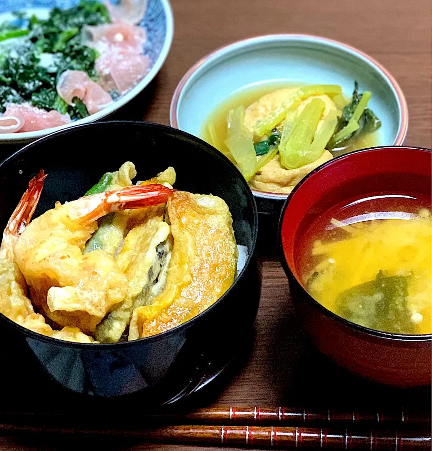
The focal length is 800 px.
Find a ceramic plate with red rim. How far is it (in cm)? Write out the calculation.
Position in the image: (289, 70)
Edge pixels: (182, 79), (397, 83)
Apparent span = √((397 − 182)² + (83 − 79)²) = 215 px
Actual span ≈ 14.0 cm
Depth = focal length × actual span / apparent span = 800 × 14.0 / 215 = 52.1 cm
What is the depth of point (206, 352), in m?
0.361
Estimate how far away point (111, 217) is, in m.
0.389
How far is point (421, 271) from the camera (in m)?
0.371
